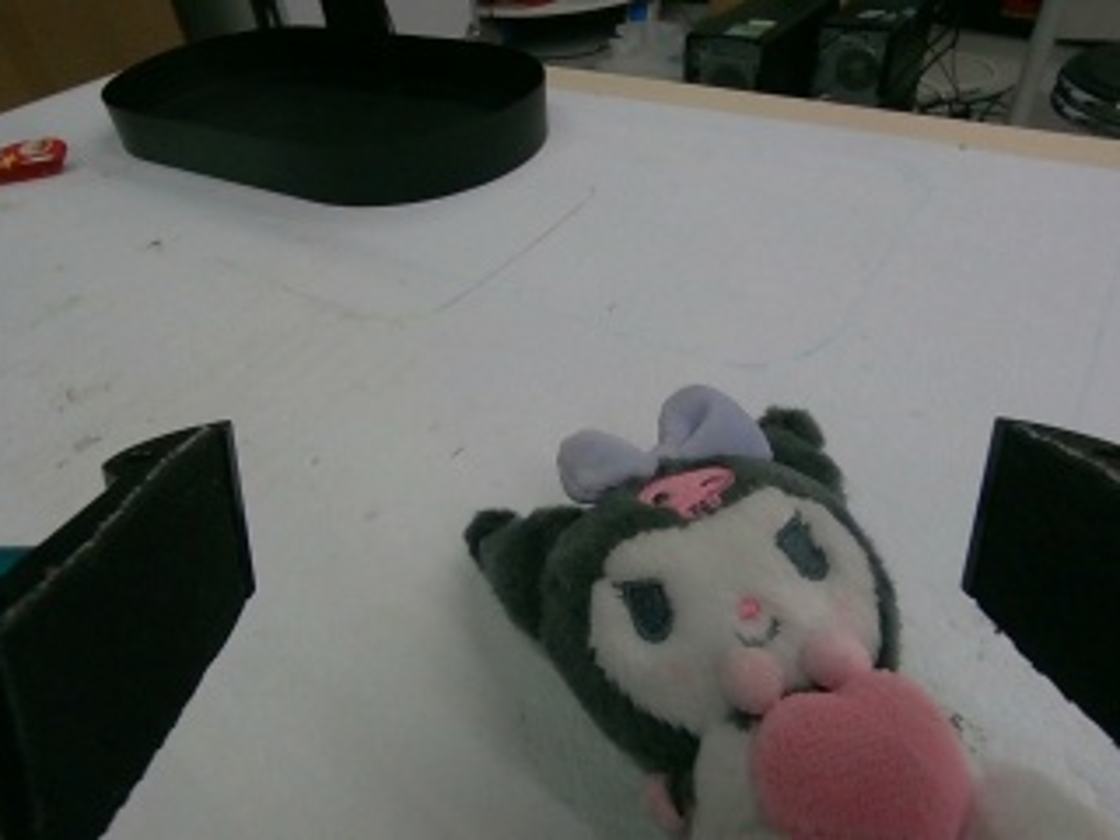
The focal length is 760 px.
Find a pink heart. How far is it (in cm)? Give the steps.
Position in the image: (862, 778)
Endpoints: (754, 756), (964, 756)
Apparent span = 964 - 754 = 210 px
Actual span ~ 2.7 cm
Distance from the camera = focal length * actual span / apparent span = 760 * 2.7 / 210 = 9.8 cm
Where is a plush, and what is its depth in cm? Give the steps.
Position in the image: (698, 589)
Endpoints: (646, 772), (893, 595)
Apparent span = sqrt((893 - 646)**2 + (772 - 595)**2) = 304 px
Actual span ~ 5.3 cm
Distance from the camera = focal length * actual span / apparent span = 760 * 5.3 / 304 = 13.2 cm
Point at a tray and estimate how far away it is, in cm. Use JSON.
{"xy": [320, 113], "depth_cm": 47.1}
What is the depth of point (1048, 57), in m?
1.478
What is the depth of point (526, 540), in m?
0.168
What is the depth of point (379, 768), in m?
0.161
